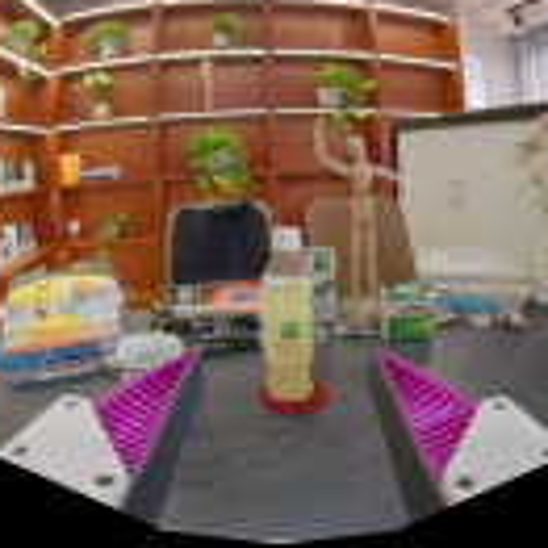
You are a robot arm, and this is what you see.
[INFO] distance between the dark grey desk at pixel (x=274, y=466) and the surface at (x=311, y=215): 0.99 meters.
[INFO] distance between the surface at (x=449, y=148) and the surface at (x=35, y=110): 2.81 meters.
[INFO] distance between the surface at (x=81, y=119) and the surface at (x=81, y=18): 0.81 meters.
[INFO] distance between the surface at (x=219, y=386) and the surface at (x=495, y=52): 3.45 meters.
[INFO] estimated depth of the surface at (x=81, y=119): 2.31 meters.
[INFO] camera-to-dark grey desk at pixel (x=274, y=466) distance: 0.34 meters.
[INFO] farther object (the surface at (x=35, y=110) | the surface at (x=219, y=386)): The surface at (x=35, y=110).
